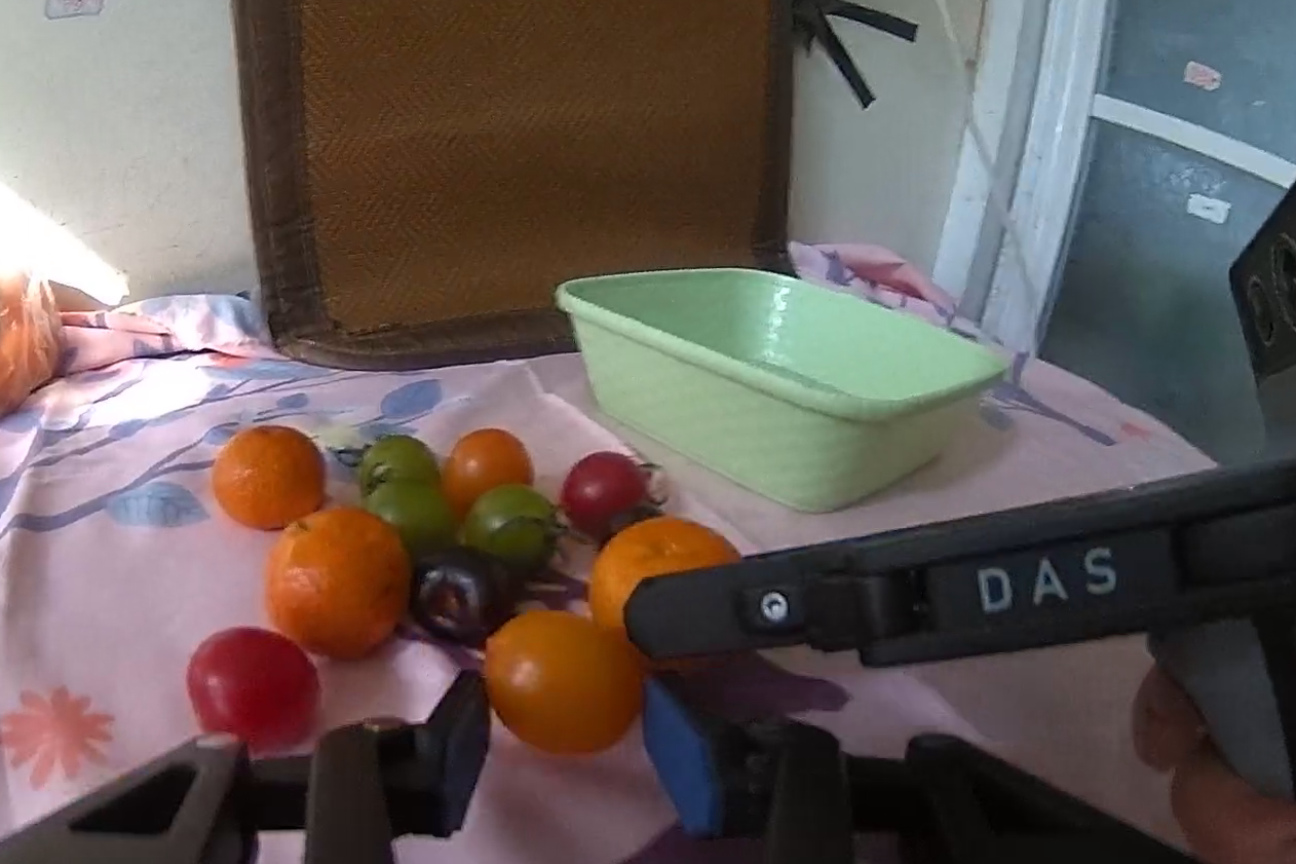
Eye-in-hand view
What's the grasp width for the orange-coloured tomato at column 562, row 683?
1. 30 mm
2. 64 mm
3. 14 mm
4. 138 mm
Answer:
1
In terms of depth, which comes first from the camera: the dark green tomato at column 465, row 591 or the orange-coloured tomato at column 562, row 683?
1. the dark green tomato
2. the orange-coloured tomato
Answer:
2
